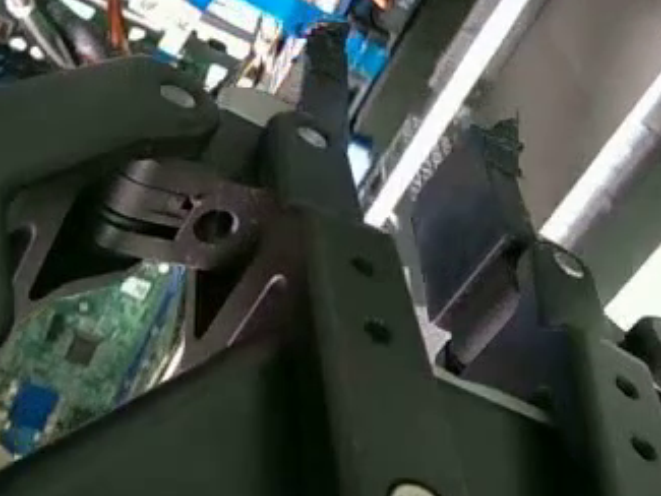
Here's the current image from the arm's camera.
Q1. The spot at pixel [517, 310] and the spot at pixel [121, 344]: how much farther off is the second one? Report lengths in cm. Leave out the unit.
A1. 31.7

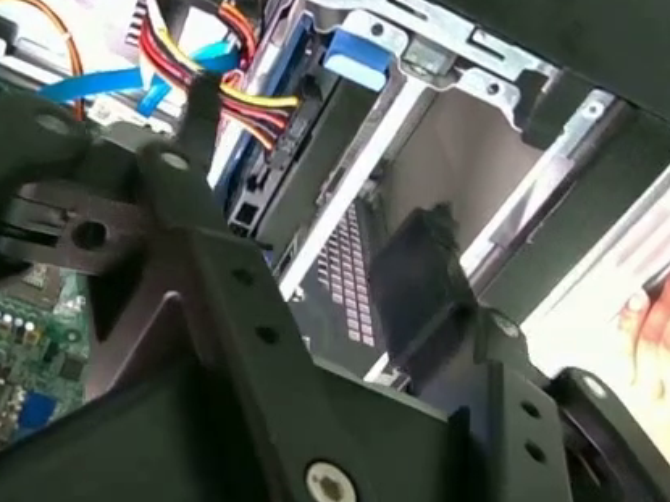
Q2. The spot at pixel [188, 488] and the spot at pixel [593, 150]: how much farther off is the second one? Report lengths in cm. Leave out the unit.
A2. 10.8

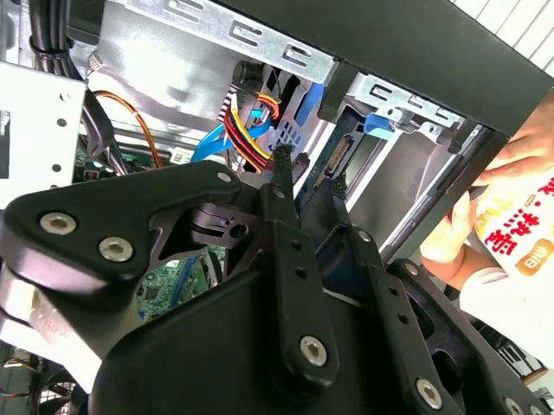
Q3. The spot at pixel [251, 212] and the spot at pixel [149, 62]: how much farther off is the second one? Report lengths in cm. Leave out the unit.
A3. 15.4

